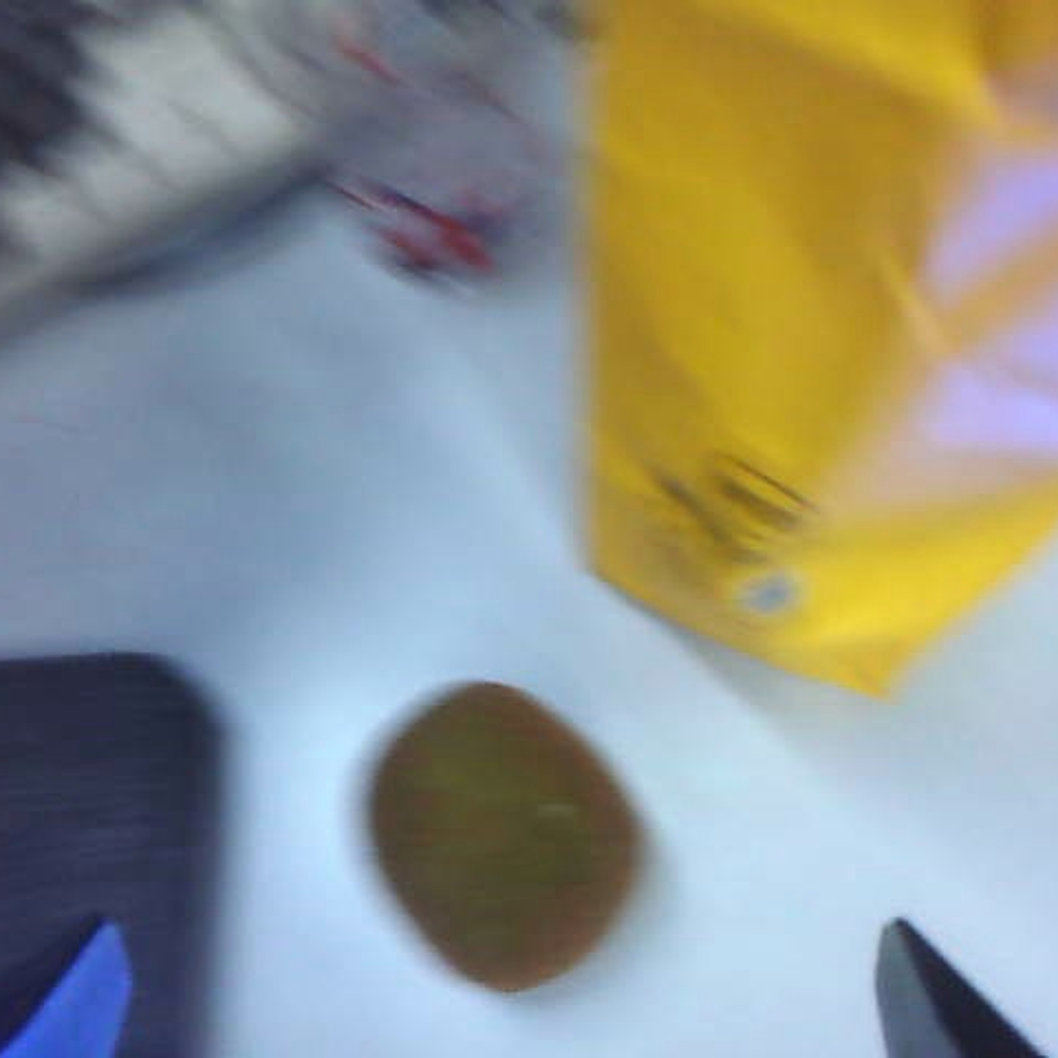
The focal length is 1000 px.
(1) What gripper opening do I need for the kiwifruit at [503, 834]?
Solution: roughly 67 mm
